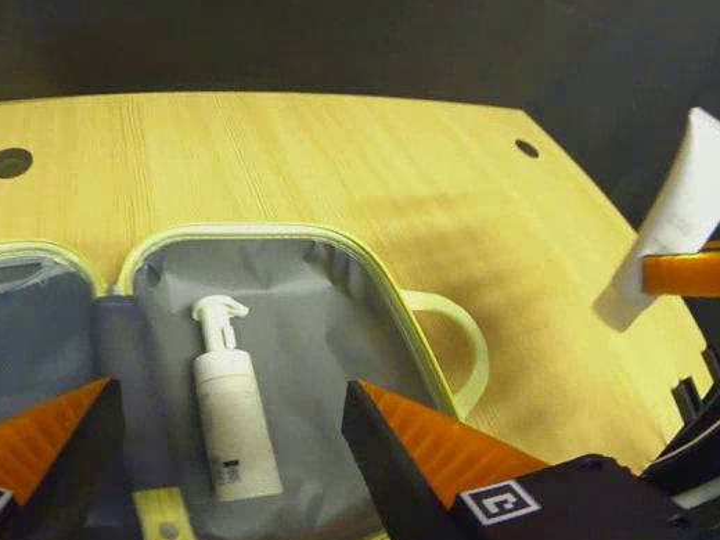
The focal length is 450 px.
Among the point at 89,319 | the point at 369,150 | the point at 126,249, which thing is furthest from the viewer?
the point at 369,150

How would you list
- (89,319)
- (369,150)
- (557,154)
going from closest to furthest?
(89,319), (369,150), (557,154)

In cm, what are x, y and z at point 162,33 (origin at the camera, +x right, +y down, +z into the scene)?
(-21.6, -31.5, 41.0)

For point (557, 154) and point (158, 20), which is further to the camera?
point (557, 154)

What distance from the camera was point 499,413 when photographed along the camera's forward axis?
1.336 feet

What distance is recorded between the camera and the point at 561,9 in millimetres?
616

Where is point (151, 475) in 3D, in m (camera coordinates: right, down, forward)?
(-0.112, 0.146, 0.220)

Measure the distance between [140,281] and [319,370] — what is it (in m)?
0.17

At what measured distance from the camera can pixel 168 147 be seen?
477mm

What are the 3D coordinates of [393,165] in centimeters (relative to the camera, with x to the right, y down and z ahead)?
(5.2, -16.3, 60.8)

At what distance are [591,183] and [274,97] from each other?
0.68 metres

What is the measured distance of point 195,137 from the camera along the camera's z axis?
0.51 m

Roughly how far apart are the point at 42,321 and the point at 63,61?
368 millimetres

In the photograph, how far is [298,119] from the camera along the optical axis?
60.7cm

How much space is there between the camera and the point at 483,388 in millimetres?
405

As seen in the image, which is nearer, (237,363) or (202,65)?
(237,363)

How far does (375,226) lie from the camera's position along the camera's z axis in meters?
0.52

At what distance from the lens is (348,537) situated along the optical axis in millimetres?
288

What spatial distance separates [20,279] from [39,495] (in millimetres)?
281

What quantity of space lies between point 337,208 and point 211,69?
26.9 centimetres

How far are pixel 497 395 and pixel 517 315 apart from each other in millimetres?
123

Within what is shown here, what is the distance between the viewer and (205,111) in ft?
1.79
